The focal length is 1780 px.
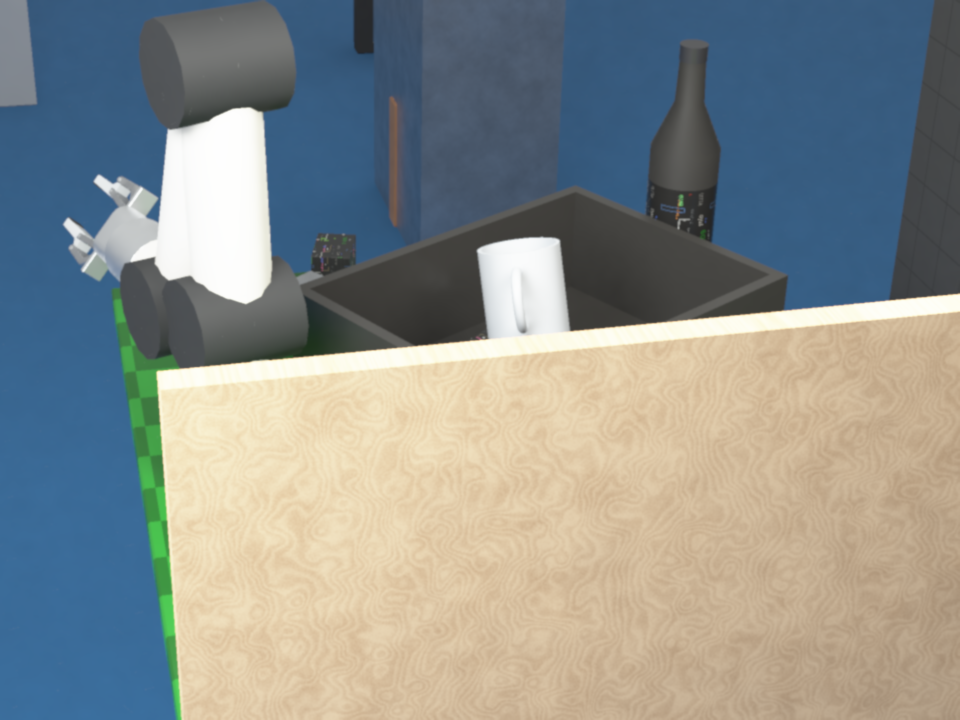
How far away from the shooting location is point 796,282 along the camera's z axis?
3857 millimetres

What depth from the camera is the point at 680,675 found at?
1.128 m

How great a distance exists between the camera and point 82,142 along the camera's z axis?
4.463 meters

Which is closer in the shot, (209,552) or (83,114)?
(209,552)

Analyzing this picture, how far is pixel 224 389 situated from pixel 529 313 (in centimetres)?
78.8

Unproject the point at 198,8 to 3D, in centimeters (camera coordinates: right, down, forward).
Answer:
(-86.3, -107.7, 544.2)

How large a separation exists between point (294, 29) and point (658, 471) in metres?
4.418

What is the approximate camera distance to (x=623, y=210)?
1927mm

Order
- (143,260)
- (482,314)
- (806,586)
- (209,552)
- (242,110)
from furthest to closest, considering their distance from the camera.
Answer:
1. (482,314)
2. (143,260)
3. (242,110)
4. (806,586)
5. (209,552)

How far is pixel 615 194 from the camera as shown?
4.257m

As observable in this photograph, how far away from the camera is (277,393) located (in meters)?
0.959

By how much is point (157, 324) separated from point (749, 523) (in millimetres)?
716

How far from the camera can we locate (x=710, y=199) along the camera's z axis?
6.300 ft

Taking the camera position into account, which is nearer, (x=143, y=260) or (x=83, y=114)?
(x=143, y=260)

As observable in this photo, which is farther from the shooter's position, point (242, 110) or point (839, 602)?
point (242, 110)

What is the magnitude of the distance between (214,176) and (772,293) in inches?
23.38

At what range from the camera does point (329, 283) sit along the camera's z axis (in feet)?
5.766

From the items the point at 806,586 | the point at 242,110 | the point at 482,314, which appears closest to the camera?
the point at 806,586

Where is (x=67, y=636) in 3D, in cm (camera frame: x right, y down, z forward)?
(-62.9, 42.1, 270.7)

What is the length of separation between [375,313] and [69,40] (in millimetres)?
3610

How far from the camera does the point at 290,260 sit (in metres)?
3.891

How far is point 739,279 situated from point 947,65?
460 millimetres

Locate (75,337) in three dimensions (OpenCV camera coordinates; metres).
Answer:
(-0.809, -0.045, 3.553)
